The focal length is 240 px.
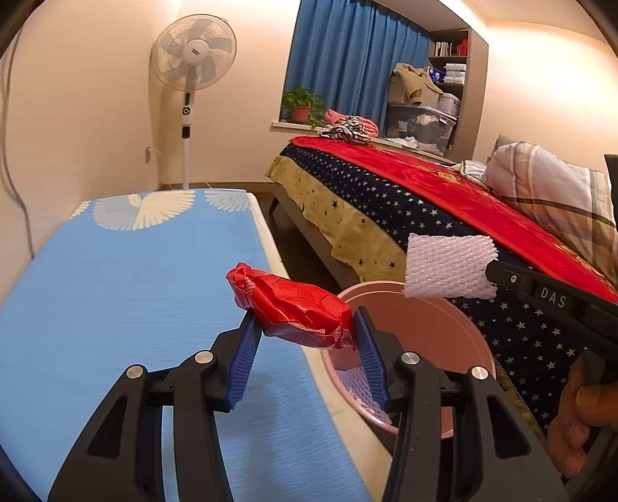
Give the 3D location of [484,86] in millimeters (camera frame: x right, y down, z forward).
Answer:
(1981, -1860, 1709)

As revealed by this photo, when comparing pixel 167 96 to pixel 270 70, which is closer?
pixel 167 96

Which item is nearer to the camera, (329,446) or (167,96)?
(329,446)

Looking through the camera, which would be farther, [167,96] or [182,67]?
[167,96]

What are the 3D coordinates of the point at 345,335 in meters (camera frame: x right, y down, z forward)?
(0.017, 0.039, 0.107)

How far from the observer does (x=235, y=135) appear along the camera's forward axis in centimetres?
136.9

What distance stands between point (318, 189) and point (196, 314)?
599mm

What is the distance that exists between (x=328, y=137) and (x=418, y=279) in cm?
94.5

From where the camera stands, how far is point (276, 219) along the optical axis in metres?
1.34

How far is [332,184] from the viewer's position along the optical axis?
2.205 feet

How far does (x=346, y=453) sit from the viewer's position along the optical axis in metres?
0.13

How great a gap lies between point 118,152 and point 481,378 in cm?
103.3

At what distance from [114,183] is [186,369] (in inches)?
35.75

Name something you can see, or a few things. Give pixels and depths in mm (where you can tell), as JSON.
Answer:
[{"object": "standing fan", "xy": [192, 60], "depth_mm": 784}, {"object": "crumpled red wrapper", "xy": [293, 307], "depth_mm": 105}, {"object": "pillow", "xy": [553, 191]}, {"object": "blue table", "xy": [111, 293], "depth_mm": 233}, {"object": "pink bin", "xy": [439, 325], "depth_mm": 340}]

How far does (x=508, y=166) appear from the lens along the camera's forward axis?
0.59 m

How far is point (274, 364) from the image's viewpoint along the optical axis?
0.662 feet

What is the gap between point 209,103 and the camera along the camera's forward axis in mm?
1183

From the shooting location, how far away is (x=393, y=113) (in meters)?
2.17
